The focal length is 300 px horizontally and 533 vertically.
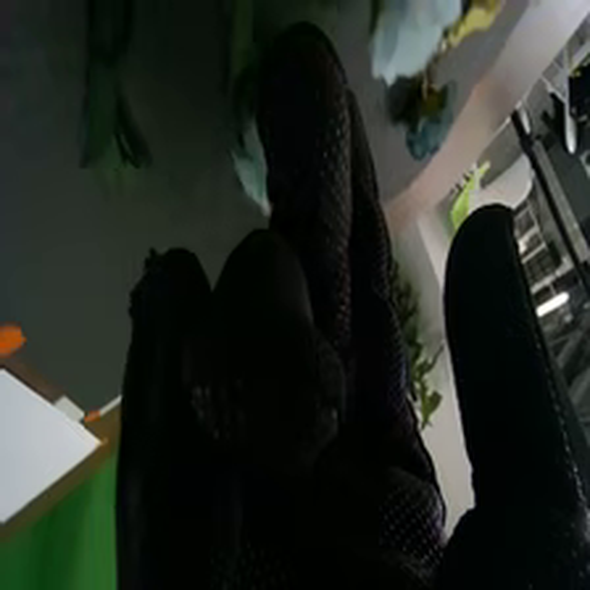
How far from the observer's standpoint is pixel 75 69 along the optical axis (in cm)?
9.5

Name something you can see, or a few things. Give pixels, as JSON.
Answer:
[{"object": "pale flower", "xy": [414, 40]}]

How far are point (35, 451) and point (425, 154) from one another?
0.344 meters

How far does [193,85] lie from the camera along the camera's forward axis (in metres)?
0.121

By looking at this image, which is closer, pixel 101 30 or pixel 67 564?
pixel 101 30

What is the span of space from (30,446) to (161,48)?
0.745ft

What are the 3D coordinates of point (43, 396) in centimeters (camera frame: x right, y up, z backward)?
(-16.9, -3.9, -19.6)

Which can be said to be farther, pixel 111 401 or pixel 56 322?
pixel 111 401

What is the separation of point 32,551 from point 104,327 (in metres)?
1.246

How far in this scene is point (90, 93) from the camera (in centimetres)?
10.1

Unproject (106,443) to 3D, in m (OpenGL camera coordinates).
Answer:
(-0.204, -0.091, -0.315)

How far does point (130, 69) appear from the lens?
0.104 meters

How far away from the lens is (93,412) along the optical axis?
25.1 centimetres

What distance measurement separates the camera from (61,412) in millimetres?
221

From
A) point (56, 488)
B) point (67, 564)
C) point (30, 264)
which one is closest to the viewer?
point (30, 264)

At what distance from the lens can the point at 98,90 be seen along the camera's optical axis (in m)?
0.102

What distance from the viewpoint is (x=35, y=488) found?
11.00 inches

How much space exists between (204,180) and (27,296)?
0.086 metres
